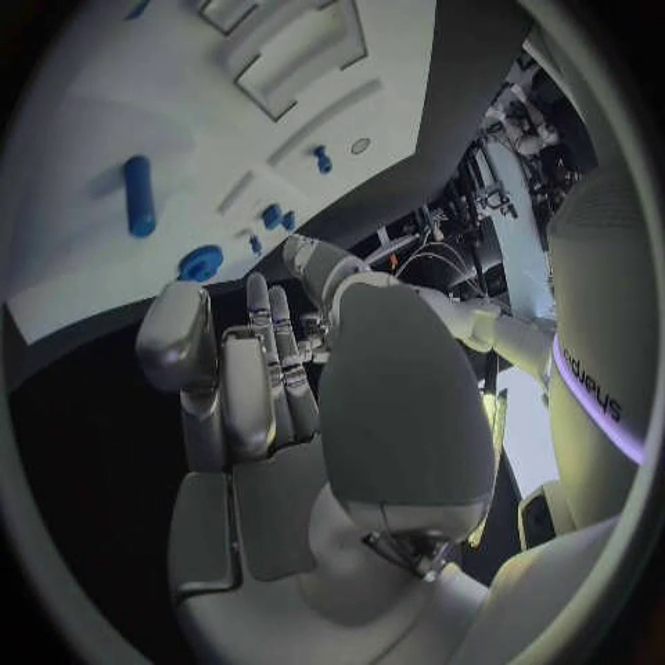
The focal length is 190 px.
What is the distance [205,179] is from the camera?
113 millimetres

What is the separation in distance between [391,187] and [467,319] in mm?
344

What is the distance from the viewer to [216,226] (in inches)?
6.91

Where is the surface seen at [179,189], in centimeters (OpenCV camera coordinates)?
(-11.7, -9.0, 10.2)

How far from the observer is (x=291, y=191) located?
0.638 ft

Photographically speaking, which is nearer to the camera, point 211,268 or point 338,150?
point 338,150

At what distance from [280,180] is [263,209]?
0.043m

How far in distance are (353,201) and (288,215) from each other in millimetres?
155

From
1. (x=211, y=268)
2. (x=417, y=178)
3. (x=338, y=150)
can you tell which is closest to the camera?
(x=338, y=150)

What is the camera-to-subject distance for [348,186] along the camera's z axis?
0.249 m

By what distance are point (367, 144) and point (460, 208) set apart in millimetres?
525

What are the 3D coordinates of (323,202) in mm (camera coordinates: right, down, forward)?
(-7, -162, 266)

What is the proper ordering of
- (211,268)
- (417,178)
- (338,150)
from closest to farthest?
(338,150) → (211,268) → (417,178)

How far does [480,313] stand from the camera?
16.62 inches

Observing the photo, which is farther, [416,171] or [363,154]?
[416,171]

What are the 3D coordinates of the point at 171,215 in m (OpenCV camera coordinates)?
(-0.138, -0.082, 0.117)

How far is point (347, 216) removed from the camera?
380mm

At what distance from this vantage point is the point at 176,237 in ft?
0.476

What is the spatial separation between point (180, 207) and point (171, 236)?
36 mm

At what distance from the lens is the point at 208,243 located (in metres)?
0.192

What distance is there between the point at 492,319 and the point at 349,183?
482 mm

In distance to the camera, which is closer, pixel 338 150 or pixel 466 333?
pixel 338 150

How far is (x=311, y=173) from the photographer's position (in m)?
0.179
